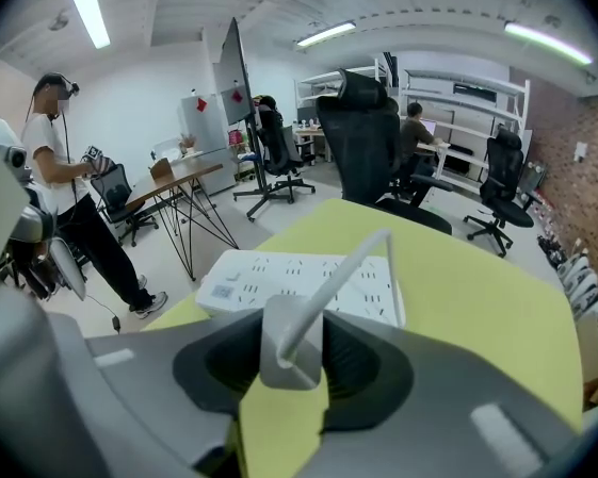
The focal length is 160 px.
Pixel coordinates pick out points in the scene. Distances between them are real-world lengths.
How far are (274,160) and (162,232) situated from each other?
1673 millimetres

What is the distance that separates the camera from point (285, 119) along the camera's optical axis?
3009 mm

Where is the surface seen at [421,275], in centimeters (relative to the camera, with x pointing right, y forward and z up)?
(16.4, 18.3, -5.0)

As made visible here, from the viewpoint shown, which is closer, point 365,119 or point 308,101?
point 365,119

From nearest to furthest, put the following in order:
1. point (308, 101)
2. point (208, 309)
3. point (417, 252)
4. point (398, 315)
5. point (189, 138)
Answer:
point (398, 315), point (208, 309), point (417, 252), point (189, 138), point (308, 101)

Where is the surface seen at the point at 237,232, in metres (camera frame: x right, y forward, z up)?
(-0.622, 1.544, 0.061)

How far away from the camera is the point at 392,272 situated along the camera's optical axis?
15.8cm

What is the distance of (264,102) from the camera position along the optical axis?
1.250 metres

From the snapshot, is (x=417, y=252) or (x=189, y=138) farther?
(x=189, y=138)

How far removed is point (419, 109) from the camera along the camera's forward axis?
1172mm

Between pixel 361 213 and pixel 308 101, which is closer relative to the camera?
pixel 361 213

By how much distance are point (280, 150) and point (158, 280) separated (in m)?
1.755

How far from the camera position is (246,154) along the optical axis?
1461 millimetres

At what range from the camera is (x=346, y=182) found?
62.9 cm

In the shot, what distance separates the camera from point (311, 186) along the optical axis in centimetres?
204.8

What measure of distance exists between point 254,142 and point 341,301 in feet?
5.780

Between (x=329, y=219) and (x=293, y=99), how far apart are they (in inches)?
161.08

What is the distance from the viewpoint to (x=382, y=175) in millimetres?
775

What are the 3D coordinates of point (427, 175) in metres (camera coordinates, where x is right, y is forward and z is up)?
(1.404, 1.387, 0.677)

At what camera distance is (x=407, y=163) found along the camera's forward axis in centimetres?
141.9

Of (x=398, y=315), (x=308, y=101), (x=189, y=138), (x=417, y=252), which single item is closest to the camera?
(x=398, y=315)

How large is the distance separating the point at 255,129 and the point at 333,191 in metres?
1.250

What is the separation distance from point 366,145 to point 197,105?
7.681 feet
